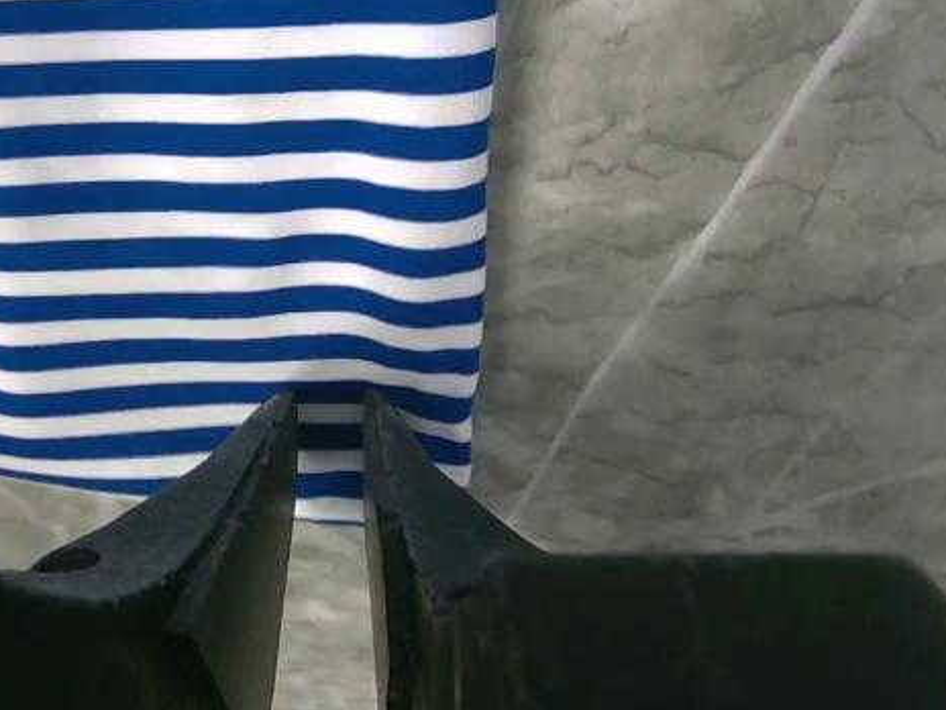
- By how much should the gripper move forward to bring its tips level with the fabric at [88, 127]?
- Around 3.2 centimetres to go.
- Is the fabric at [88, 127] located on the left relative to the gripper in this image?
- yes
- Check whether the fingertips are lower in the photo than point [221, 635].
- No.
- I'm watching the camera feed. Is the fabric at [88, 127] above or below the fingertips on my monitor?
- In the photo, the fabric at [88, 127] is above the fingertips.
